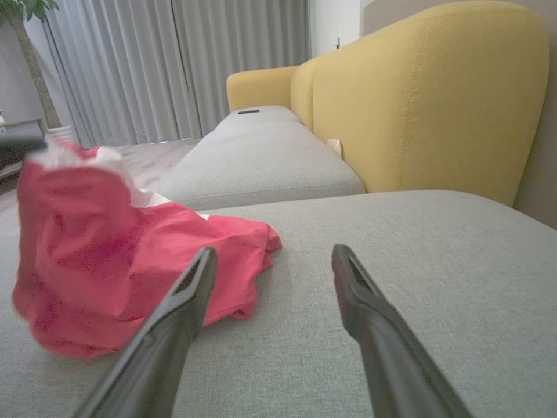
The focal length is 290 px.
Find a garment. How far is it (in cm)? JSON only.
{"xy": [111, 240], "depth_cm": 21.2}
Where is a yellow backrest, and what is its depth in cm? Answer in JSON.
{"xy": [430, 89], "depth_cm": 53.0}
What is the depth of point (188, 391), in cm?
19.8
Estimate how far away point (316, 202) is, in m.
0.484
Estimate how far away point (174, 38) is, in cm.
325.6
